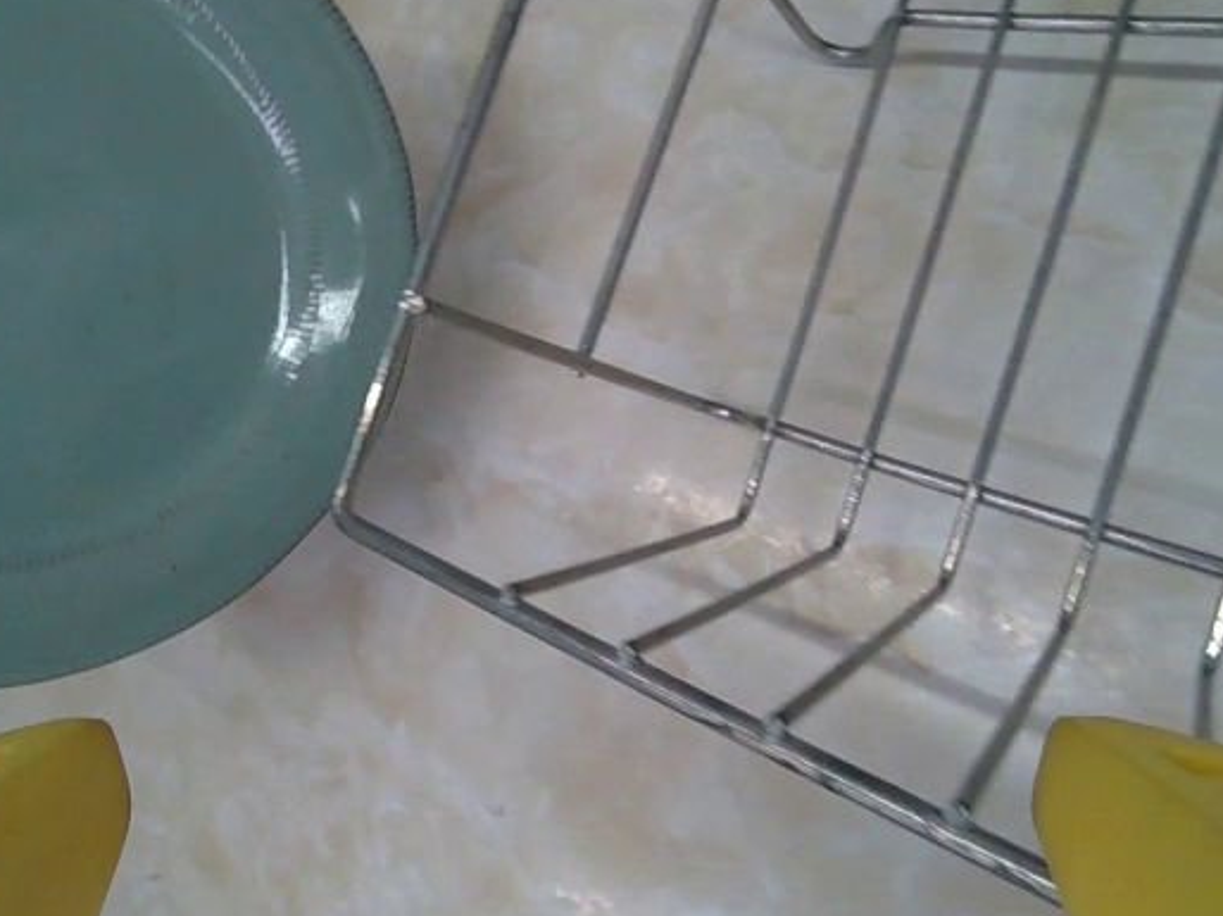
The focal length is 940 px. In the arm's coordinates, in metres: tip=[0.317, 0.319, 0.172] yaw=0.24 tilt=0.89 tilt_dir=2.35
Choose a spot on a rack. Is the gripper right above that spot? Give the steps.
Rack: at (874, 645)
Going straight down, the gripper lands at: (760, 738)
Error right in the image ≈ -0.011 m, after correcting for the viewing angle (in raw pixels, the point is right of the landing spot)
Error up in the image ≈ 0.016 m
Image right, in the arm's axes = (cos(yaw), sin(yaw)) = (cos(0.24), sin(0.24)) = (0.971, 0.238)
Image up, in the arm's axes = (-sin(yaw), cos(yaw)) = (-0.238, 0.971)
Move = error right · image right + error up · image up = -0.011 · (0.971, 0.238) + 0.016 · (-0.238, 0.971) = (-0.014, 0.013) m
Target = tip + move = (0.317, 0.319) + (-0.014, 0.013) = (0.303, 0.332) m
Distance to move = √((-0.014)² + 0.013²) = 0.019 m
Lined up (within 0.02 m)? 0.019 < 0.02, so yes
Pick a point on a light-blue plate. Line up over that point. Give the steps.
Light-blue plate: at (113, 189)
Going straight down, the gripper lands at: (760, 738)
Error right in the image ≈ -0.174 m
Error up in the image ≈ 0.137 m
Image right, in the arm's axes = (cos(yaw), sin(yaw)) = (cos(0.24), sin(0.24)) = (0.971, 0.238)
Image up, in the arm's axes = (-sin(yaw), cos(yaw)) = (-0.238, 0.971)
Move = error right · image right + error up · image up = -0.174 · (0.971, 0.238) + 0.137 · (-0.238, 0.971) = (-0.202, 0.092) m
Target = tip + move = (0.317, 0.319) + (-0.202, 0.092) = (0.115, 0.411) m
Distance to move = √((-0.202)² + 0.092²) = 0.222 m
Lined up before moving (within 0.02 m)? 0.222 ≥ 0.02, so no
